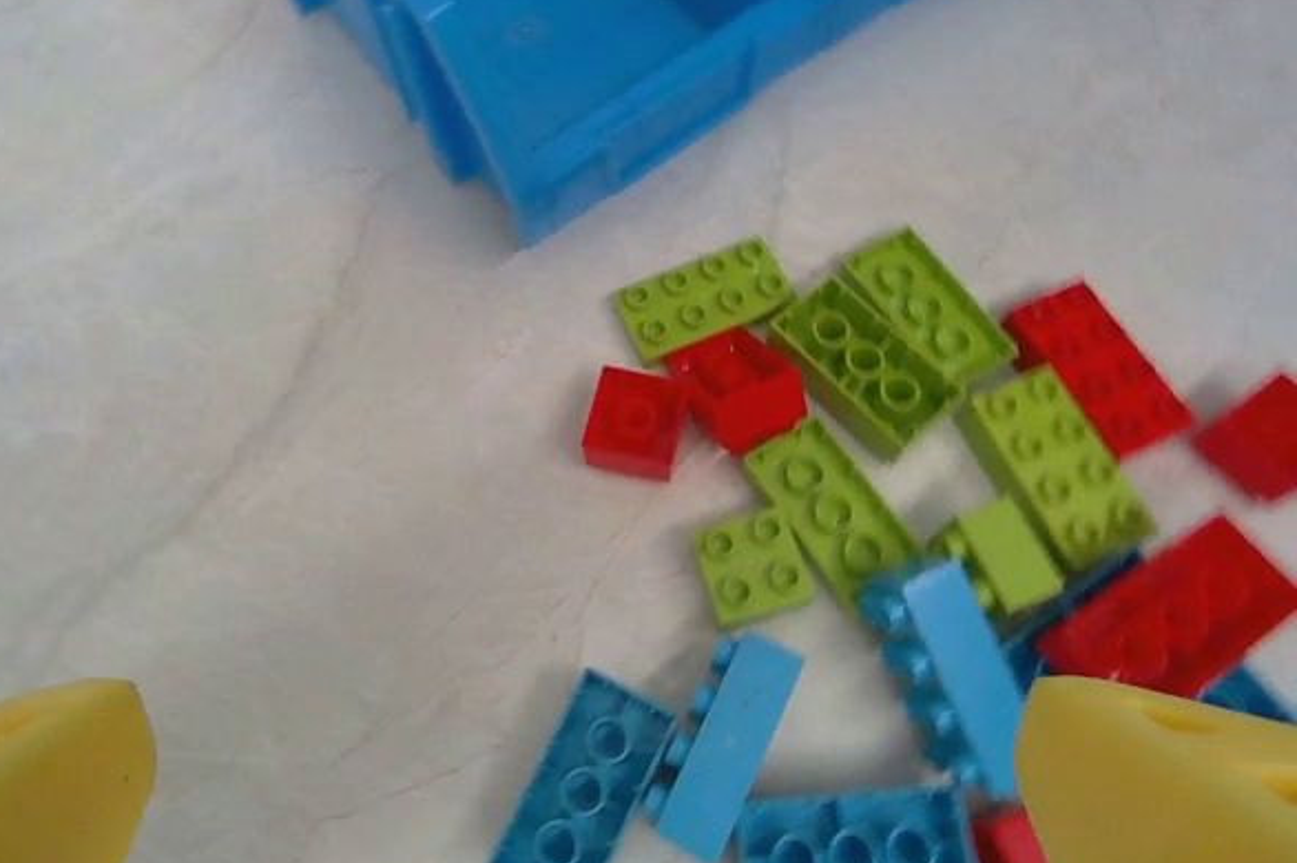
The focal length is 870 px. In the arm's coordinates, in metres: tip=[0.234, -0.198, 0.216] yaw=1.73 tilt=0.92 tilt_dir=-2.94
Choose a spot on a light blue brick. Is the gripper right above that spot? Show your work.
Light blue brick: at (693, 804)
Spot straight below the gripper: (622, 793)
Offset right in the image: about 0.021 m
Offset up in the image: about -0.003 m
Image right, in the arm's axes = (cos(yaw), sin(yaw)) = (cos(1.73), sin(1.73)) = (-0.159, 0.987)
Image up, in the arm's axes = (-sin(yaw), cos(yaw)) = (-0.987, -0.159)
Move = offset right * image right + offset up * image up = 0.021 * (-0.159, 0.987) + (-0.003) * (-0.987, -0.159) = (0.000, 0.021) m
Target = tip + move = (0.234, -0.198) + (0.000, 0.021) = (0.234, -0.177) m
Distance to move = sqrt(0.000^2 + 0.021^2) = 0.021 m
Lined up (within 0.02 m)? 0.021 >= 0.02, so no
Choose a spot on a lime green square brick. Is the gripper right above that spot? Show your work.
Lime green square brick: at (1028, 432)
Spot straight below the gripper: (622, 793)
Offset right in the image: about 0.140 m
Offset up in the image: about 0.108 m
Image right, in the arm's axes = (cos(yaw), sin(yaw)) = (cos(1.73), sin(1.73)) = (-0.159, 0.987)
Image up, in the arm's axes = (-sin(yaw), cos(yaw)) = (-0.987, -0.159)
Move = offset right * image right + offset up * image up = 0.140 * (-0.159, 0.987) + 0.108 * (-0.987, -0.159) = (-0.129, 0.121) m
Target = tip + move = (0.234, -0.198) + (-0.129, 0.121) = (0.105, -0.077) m
Distance to move = sqrt((-0.129)^2 + 0.121^2) = 0.177 m
Lined up (within 0.02 m)? 0.177 >= 0.02, so no
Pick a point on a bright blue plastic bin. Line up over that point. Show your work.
Bright blue plastic bin: at (567, 16)
Spot straight below the gripper: (622, 793)
Offset right in the image: about -0.014 m
Offset up in the image: about 0.330 m
Image right, in the arm's axes = (cos(yaw), sin(yaw)) = (cos(1.73), sin(1.73)) = (-0.159, 0.987)
Image up, in the arm's axes = (-sin(yaw), cos(yaw)) = (-0.987, -0.159)
Move = offset right * image right + offset up * image up = -0.014 * (-0.159, 0.987) + 0.330 * (-0.987, -0.159) = (-0.323, -0.066) m
Target = tip + move = (0.234, -0.198) + (-0.323, -0.066) = (-0.089, -0.264) m
Distance to move = sqrt((-0.323)^2 + (-0.066)^2) = 0.330 m
Lined up already (within 0.02 m)? 0.330 >= 0.02, so no
